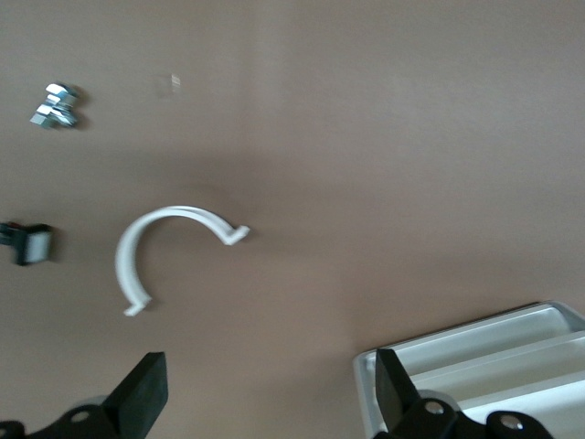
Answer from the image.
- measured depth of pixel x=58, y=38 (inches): 15.9
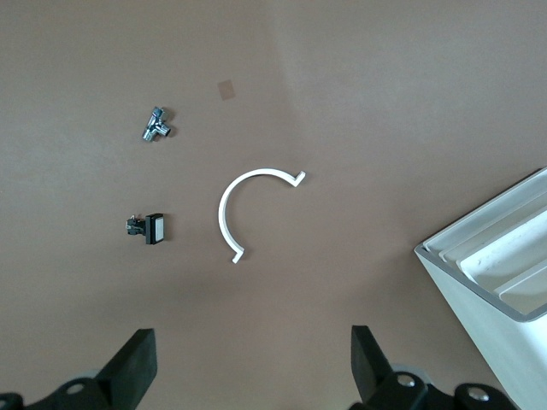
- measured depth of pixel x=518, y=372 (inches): 17.3
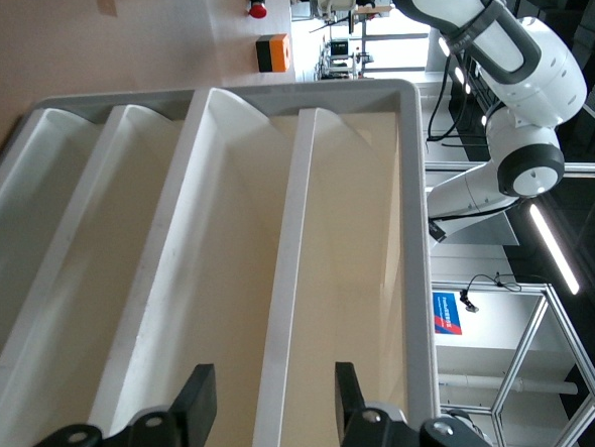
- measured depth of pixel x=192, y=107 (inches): 9.5
